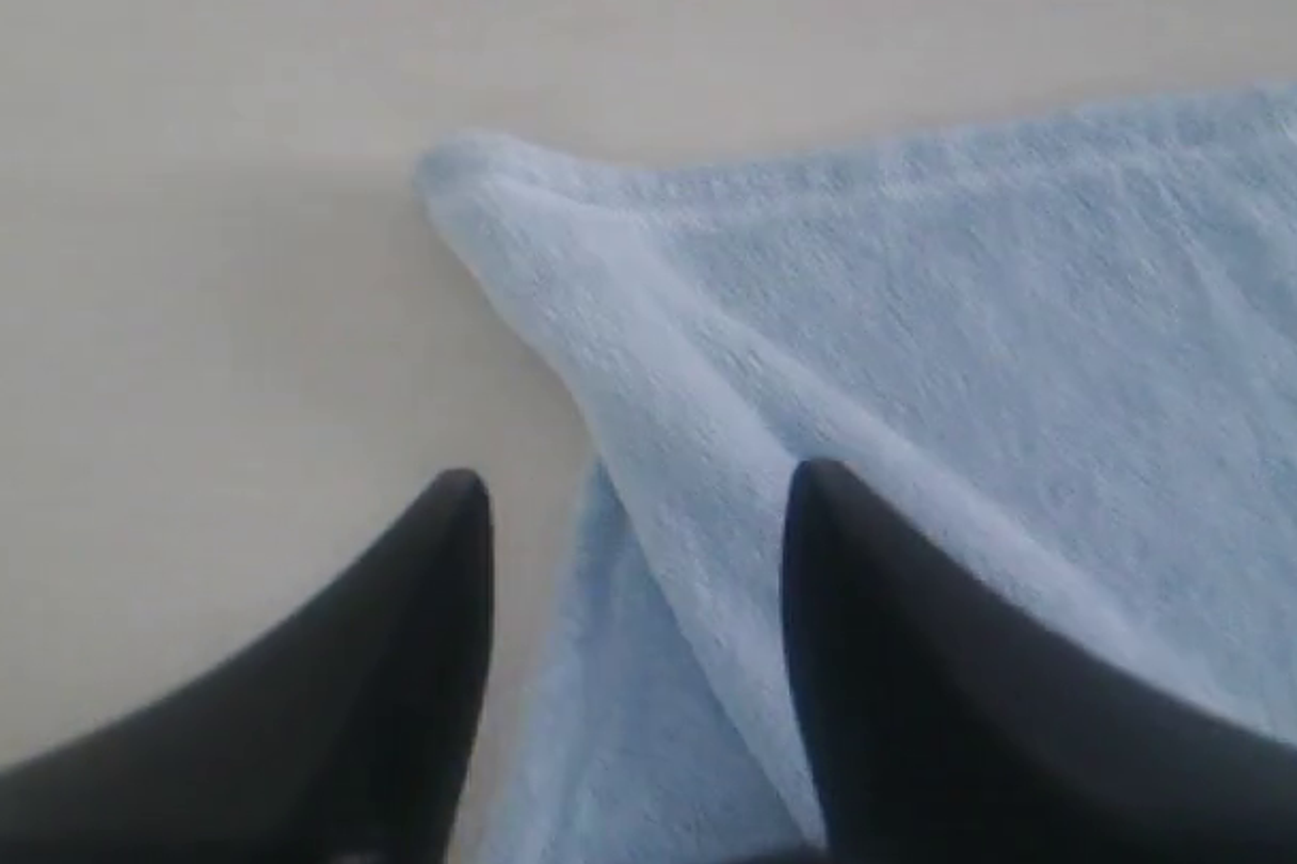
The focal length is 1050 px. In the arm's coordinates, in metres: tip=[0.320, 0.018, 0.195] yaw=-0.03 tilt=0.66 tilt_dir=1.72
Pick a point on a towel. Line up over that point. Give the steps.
Towel: pixel (1046, 325)
Where the gripper would land: (732, 612)
Offset right in the image ≈ 0.103 m
Offset up in the image ≈ 0.091 m
Image right, in the arm's axes = (cos(yaw), sin(yaw)) = (cos(-0.03), sin(-0.03)) = (1.000, -0.030)
Image up, in the arm's axes = (-sin(yaw), cos(yaw)) = (0.030, 1.000)
Move = offset right × image right + offset up × image up = 0.103 × (1.000, -0.030) + 0.091 × (0.030, 1.000) = (0.106, 0.088) m
Target = tip + move = (0.320, 0.018) + (0.106, 0.088) = (0.426, 0.106) m
Length of the move = √(0.106² + 0.088²) = 0.138 m
Lined up to begin with (within 0.02 m)? 0.138 ≥ 0.02, so no
